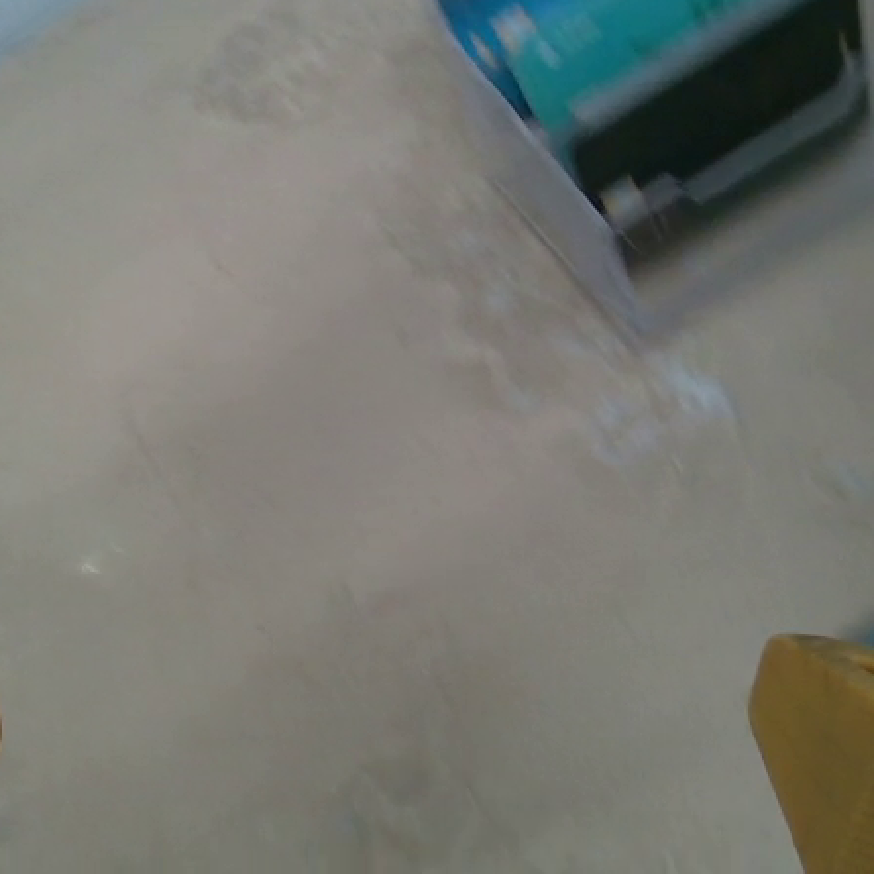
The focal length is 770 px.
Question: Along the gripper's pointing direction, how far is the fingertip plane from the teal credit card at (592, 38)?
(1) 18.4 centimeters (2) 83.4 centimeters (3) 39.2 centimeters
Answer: (1)

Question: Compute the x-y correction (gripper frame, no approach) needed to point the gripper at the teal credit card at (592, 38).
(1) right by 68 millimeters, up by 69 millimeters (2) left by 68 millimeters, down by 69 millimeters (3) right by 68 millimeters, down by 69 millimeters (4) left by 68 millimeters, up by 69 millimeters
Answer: (1)

